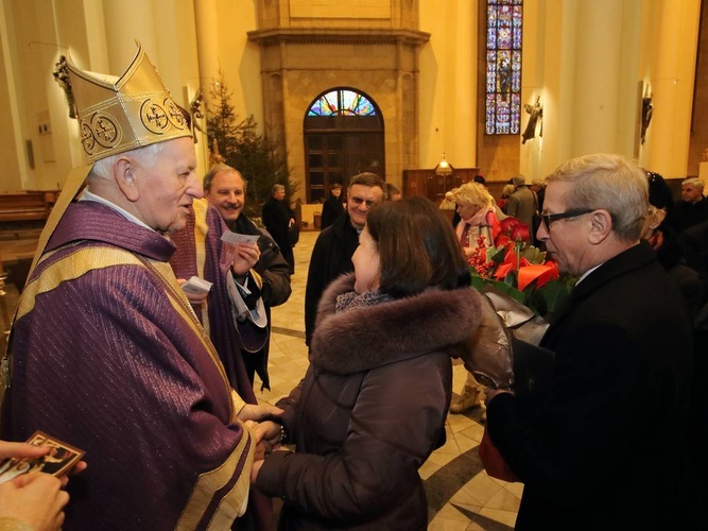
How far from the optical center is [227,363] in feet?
7.59

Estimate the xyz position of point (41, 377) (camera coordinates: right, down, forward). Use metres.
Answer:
(-0.65, 0.23, 1.05)

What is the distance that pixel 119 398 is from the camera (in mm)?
1063

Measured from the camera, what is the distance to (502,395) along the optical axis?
141cm

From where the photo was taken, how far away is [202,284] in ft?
6.36

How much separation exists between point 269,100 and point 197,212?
14.3 metres

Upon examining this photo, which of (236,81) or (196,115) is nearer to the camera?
(196,115)

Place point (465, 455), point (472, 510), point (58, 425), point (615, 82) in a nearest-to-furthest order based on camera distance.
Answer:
point (58, 425) → point (472, 510) → point (465, 455) → point (615, 82)

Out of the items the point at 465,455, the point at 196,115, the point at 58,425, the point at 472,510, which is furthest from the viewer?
the point at 196,115

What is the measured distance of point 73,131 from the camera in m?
7.11

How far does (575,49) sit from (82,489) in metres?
8.51

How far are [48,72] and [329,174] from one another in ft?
31.5

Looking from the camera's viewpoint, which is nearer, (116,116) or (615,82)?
(116,116)

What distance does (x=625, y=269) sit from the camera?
126cm

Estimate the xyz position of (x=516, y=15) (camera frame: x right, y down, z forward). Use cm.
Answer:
(565, -869, 1714)

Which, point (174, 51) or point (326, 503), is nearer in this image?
point (326, 503)

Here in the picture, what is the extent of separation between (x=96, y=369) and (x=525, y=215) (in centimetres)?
705

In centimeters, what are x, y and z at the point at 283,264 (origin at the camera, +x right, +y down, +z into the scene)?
(-45, 0, 321)

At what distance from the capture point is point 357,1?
50.1ft

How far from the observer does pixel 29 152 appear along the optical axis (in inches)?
330

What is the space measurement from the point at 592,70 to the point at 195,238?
715cm

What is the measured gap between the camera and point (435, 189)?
14.6m

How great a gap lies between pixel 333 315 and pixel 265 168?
11658 mm
